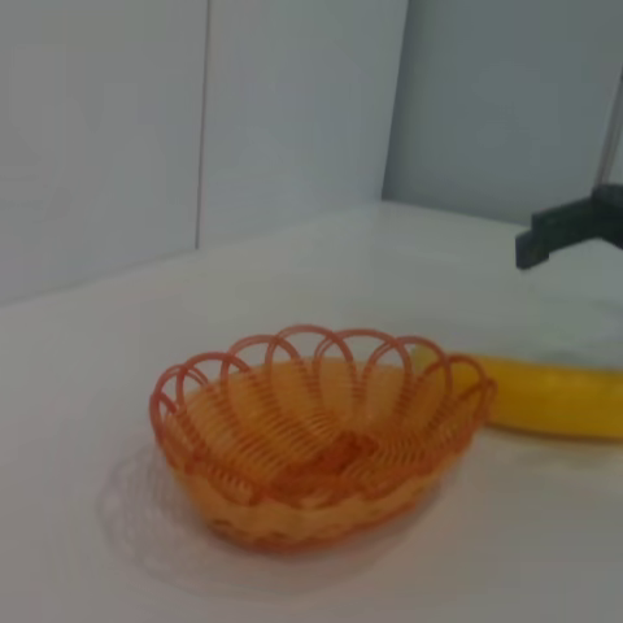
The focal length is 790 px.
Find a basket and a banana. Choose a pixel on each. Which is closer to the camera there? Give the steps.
Basket: pixel (312, 499), depth ≈ 29.1 cm
Banana: pixel (558, 396), depth ≈ 42.0 cm
Compare the depths: 29.1 < 42.0
Answer: basket
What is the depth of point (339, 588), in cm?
30.3
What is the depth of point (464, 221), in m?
0.89
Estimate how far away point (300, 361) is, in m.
0.43
